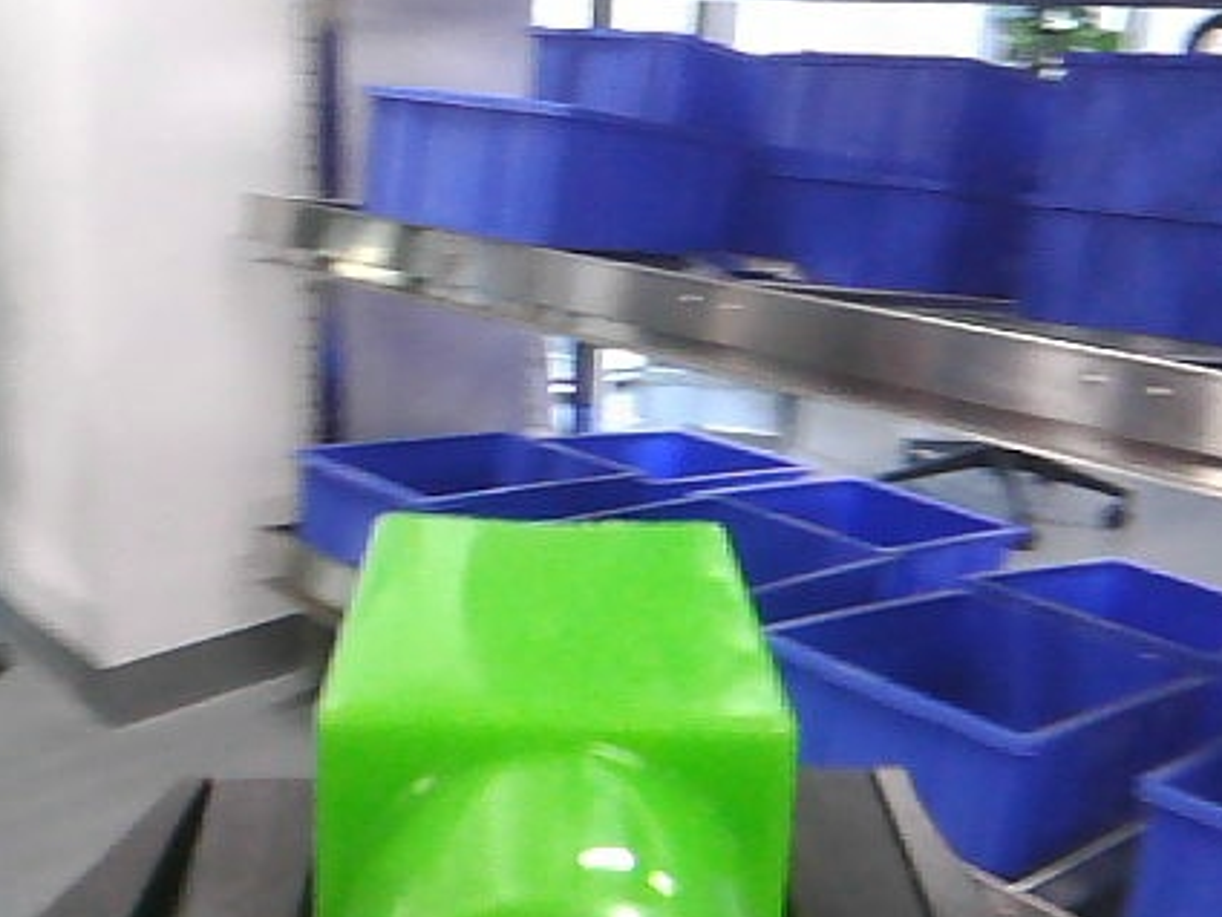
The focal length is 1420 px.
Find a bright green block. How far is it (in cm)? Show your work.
Pixel: (557, 742)
Endpoints: (318, 866), (785, 866)
Apparent span = 785 - 318 = 467 px
Real span ~ 2.9 cm
Depth = focal length * real span / apparent span = 1420 * 2.9 / 467 = 8.8 cm
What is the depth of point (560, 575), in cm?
10.6
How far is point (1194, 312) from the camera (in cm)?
137.0
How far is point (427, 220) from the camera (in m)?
1.942
